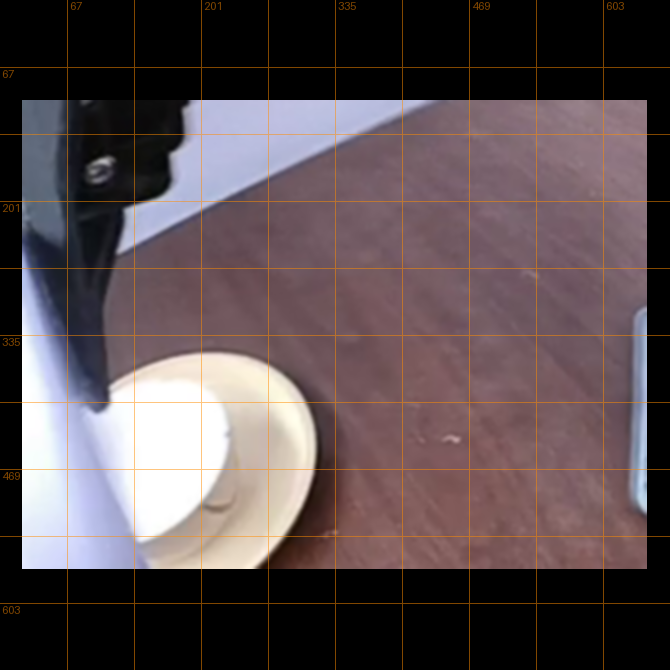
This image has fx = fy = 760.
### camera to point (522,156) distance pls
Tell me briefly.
Depth: 25.5 inches.

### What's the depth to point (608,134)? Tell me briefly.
Roughly 25.3 inches.

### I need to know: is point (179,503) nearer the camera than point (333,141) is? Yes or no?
yes

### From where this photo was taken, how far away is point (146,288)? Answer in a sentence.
It's roughly 25.6 inches from the lens.

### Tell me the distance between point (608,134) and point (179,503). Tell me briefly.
approx 19.5 inches

